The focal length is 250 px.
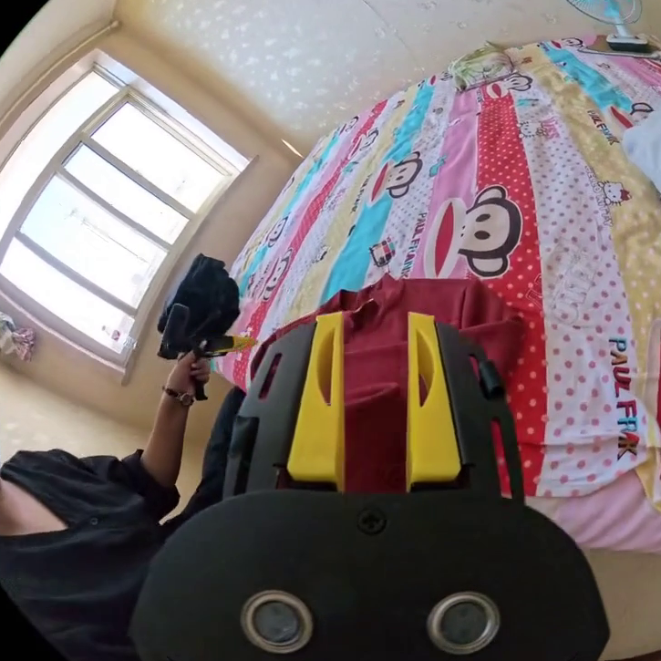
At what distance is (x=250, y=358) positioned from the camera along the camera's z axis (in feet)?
2.424

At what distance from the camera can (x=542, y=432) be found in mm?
196

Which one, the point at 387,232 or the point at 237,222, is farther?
the point at 237,222

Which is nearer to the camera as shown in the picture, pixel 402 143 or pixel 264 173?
pixel 402 143

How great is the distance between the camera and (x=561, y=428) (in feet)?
0.602

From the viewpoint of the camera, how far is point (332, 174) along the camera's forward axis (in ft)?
3.524

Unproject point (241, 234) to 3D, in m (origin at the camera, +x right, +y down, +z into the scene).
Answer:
(-0.735, -0.754, 1.922)

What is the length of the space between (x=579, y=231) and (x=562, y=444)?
302mm

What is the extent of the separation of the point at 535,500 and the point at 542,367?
15.1cm

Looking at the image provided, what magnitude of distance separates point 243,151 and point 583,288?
2.390 m

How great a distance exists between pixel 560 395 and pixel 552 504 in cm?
12.2

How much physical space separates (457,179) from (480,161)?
0.231 ft

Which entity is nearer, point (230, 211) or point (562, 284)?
point (562, 284)

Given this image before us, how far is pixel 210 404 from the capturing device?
74.89 inches

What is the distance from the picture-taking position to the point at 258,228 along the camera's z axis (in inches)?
58.39

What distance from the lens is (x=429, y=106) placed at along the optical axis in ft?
2.503

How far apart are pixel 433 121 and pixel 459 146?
1.016ft

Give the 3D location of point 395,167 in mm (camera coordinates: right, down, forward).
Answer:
(189, -516, 687)

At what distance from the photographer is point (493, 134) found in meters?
0.428

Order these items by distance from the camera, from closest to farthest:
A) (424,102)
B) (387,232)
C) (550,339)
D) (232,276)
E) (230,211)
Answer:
(550,339) → (387,232) → (424,102) → (232,276) → (230,211)

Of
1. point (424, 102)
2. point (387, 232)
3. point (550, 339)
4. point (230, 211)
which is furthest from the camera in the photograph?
point (230, 211)

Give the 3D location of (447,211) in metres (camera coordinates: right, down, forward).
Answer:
(0.234, -0.246, 0.453)

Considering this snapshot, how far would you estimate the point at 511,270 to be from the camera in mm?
304
